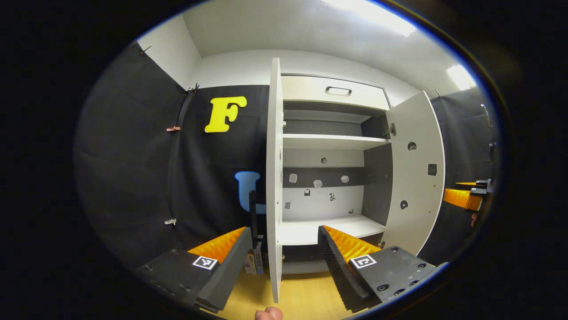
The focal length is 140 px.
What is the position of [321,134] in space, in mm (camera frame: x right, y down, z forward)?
(200, -171, 724)

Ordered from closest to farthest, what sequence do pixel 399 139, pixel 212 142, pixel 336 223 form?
pixel 399 139 → pixel 336 223 → pixel 212 142

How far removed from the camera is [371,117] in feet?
1.935

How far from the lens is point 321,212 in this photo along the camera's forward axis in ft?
2.339

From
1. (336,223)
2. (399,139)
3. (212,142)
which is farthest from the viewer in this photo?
(212,142)

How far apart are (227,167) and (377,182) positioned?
817 millimetres

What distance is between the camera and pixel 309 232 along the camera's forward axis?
0.544 m

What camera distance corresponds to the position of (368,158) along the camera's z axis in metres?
0.672

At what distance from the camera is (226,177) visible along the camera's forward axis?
0.784 m

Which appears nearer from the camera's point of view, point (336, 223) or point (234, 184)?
point (336, 223)

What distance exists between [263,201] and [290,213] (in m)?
0.188

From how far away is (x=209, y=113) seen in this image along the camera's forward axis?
79.5cm

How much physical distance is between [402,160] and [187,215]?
1.121m

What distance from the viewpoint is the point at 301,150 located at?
0.734 metres

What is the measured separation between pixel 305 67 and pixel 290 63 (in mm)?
131

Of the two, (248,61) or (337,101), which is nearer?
(337,101)

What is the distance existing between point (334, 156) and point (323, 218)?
1.286 ft

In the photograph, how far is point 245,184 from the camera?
79.7 centimetres

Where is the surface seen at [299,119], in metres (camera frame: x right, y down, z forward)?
(0.085, -0.256, 0.713)

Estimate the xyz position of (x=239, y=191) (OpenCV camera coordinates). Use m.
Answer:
(-0.257, 0.193, 0.790)

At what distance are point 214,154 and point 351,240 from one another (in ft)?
2.769

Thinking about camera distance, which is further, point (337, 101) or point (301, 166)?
point (301, 166)

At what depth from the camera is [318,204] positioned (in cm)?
71.6
